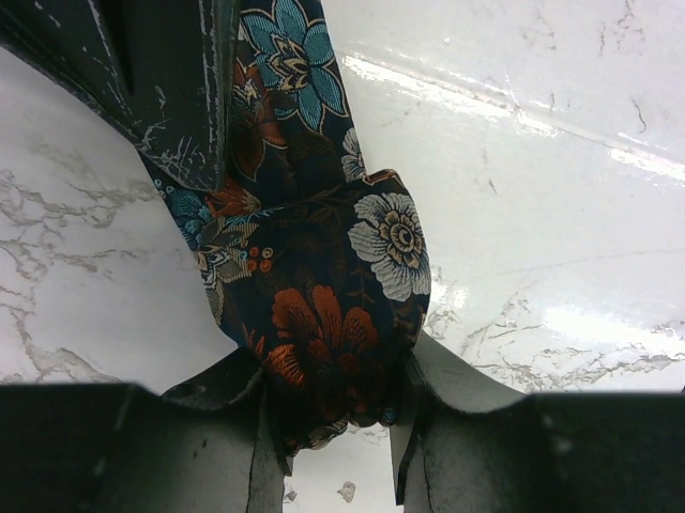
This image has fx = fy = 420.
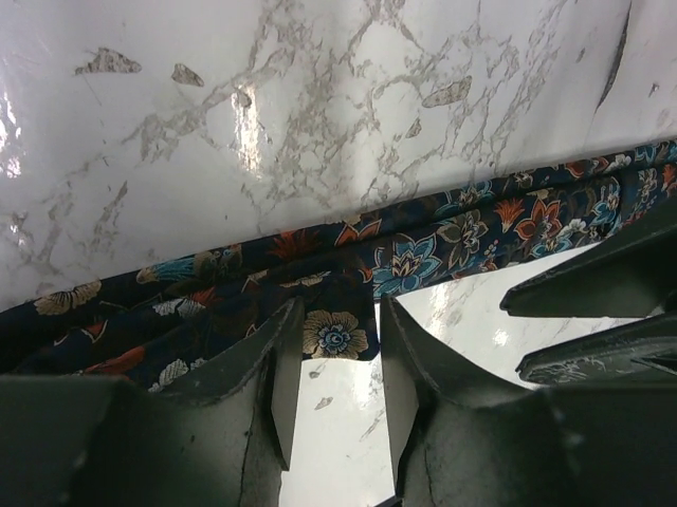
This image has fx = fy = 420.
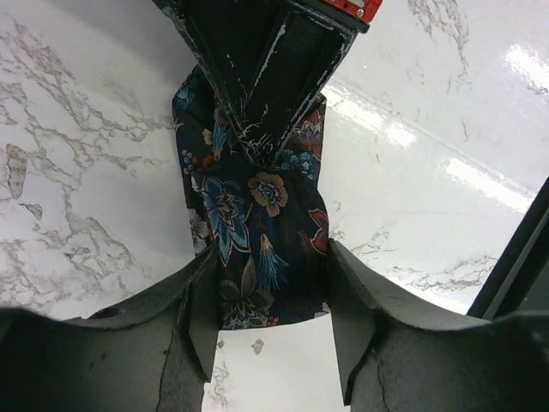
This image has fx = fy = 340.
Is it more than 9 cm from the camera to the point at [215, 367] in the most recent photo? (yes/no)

Yes

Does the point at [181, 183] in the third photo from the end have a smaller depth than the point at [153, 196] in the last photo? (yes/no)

Yes

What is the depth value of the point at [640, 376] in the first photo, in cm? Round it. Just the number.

19

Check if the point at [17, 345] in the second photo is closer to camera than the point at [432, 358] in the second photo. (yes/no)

No

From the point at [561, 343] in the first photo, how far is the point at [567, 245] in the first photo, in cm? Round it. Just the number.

4

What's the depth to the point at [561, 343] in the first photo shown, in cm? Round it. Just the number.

18

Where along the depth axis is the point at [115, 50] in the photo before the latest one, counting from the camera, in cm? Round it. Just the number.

11

